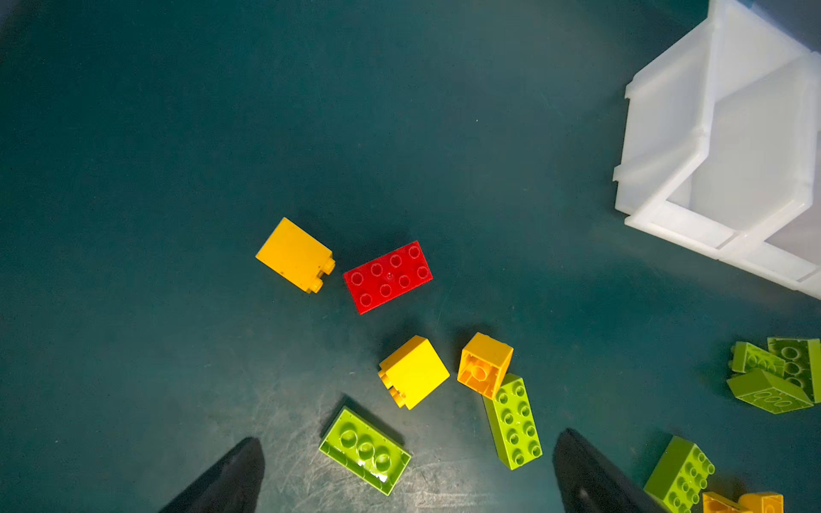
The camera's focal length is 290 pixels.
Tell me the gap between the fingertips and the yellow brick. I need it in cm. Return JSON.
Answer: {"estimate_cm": 13.8}
